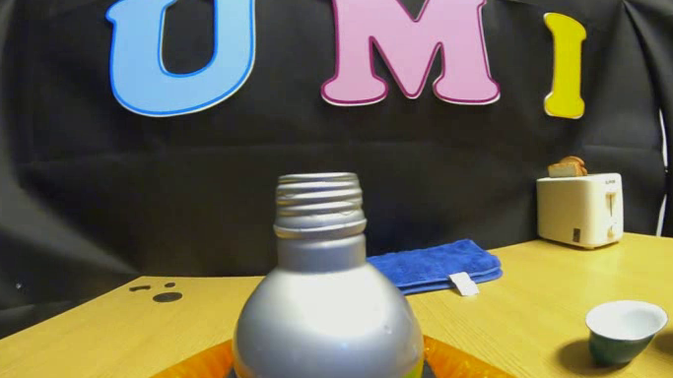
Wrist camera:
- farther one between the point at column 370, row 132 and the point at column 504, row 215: point at column 504, row 215
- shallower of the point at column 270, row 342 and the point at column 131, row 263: point at column 270, row 342
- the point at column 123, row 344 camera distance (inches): 10.9
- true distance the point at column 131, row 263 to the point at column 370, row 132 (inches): 22.3
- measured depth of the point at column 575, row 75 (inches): 21.8
